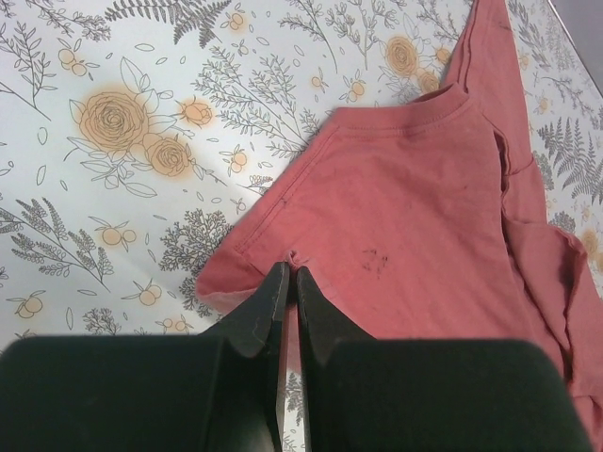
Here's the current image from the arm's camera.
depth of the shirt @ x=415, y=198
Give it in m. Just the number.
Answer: 0.346
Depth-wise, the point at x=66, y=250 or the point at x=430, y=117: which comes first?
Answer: point at x=66, y=250
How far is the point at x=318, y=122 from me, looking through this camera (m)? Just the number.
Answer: 0.312
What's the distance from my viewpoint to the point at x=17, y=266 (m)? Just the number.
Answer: 0.221
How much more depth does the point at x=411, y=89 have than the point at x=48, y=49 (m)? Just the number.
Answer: 0.125
